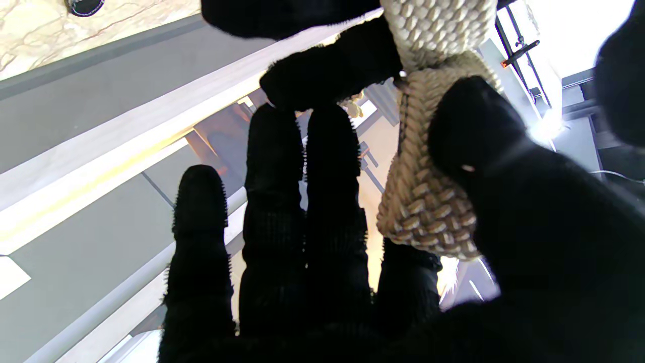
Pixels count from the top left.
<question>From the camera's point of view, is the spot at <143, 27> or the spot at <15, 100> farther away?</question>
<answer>the spot at <143, 27></answer>
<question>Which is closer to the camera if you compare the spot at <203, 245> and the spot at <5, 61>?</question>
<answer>the spot at <203, 245></answer>
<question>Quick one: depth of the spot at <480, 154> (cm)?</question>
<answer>6.6 centimetres</answer>
